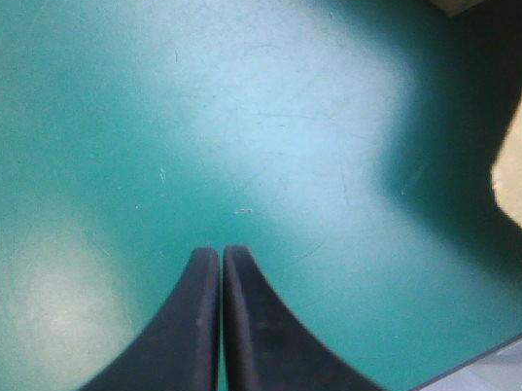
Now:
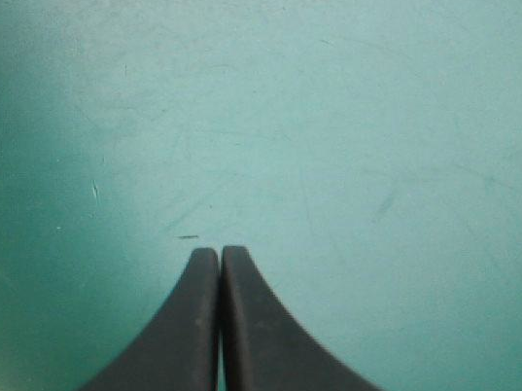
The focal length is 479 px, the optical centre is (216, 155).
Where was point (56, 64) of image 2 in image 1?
[114, 57]
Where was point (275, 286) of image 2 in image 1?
[315, 250]
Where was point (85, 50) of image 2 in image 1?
[137, 39]
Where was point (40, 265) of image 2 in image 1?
[124, 238]
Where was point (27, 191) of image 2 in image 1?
[106, 177]
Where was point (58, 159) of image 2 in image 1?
[127, 149]
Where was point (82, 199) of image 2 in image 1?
[151, 183]
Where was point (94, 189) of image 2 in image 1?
[160, 173]
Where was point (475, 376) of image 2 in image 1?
[480, 317]
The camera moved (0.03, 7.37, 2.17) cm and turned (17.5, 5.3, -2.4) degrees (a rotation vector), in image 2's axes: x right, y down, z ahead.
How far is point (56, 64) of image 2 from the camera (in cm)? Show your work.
Same point in image 1: (114, 57)
Lens distortion: small
Without the rotation = (114, 57) rotated by (-17.5, -5.3, 2.4) degrees = (70, 199)
Disparity in y = 199 - 64 = 135 px
Pixels from centre = 199 - 155 = 44 px
Depth = (focal length * move down - pixels from centre * move ahead) / disparity = (479 * 7.37 - 44 * 2.17) / 135 = (3530.23 - 95.48) / 135 = 3434.75 / 135 = 25.4 cm
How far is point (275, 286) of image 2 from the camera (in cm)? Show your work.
Same point in image 1: (315, 250)
Lens distortion: small
Without the rotation = (315, 250) rotated by (-17.5, -5.3, 2.4) degrees = (270, 418)
Disparity in y = 418 - 286 = 132 px
Pixels from centre = 418 - 155 = 263 px
Depth = (focal length * move down - pixels from centre * move ahead) / disparity = (479 * 7.37 - 263 * 2.17) / 132 = (3530.23 - 570.71) / 132 = 2959.52 / 132 = 22.4 cm
